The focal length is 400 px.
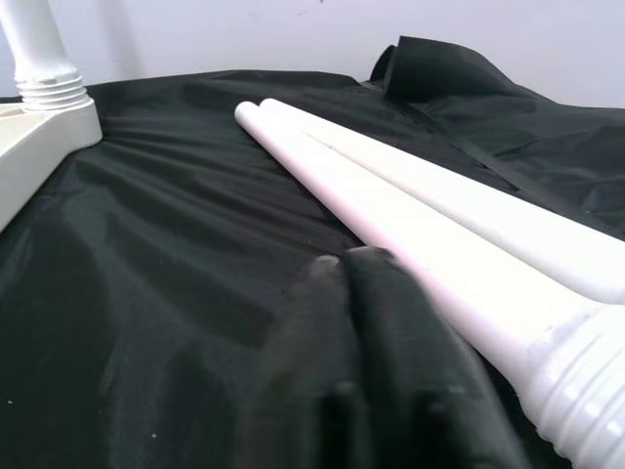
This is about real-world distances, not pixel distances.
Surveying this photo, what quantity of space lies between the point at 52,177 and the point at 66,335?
0.599ft

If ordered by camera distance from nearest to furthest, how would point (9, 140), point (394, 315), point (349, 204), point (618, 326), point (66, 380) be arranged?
point (394, 315), point (618, 326), point (66, 380), point (349, 204), point (9, 140)

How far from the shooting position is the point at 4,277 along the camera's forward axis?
191 millimetres

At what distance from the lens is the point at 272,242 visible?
0.701 ft

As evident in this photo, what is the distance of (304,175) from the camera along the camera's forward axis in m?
0.24

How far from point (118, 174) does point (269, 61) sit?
27.1 cm

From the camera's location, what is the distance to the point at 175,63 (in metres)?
0.46

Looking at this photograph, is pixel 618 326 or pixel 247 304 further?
pixel 247 304

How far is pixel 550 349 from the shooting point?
101 millimetres

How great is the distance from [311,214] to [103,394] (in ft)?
0.45

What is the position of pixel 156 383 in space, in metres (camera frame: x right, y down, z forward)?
(-0.055, 0.054, 0.139)

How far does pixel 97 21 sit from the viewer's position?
42.7 centimetres

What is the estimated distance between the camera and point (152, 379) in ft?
0.46

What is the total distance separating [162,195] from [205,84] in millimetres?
202

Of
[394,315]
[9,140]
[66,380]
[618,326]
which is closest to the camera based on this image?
[394,315]

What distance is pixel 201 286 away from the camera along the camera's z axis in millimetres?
184

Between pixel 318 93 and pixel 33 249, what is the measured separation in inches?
12.89

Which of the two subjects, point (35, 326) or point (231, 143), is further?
point (231, 143)

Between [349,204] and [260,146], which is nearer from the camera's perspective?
[349,204]

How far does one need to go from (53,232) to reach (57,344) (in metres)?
0.10

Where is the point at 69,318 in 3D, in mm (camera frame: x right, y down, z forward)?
(-104, 37, 167)

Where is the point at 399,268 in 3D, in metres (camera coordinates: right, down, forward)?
(0.019, 0.008, 0.086)

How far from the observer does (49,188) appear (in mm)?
277
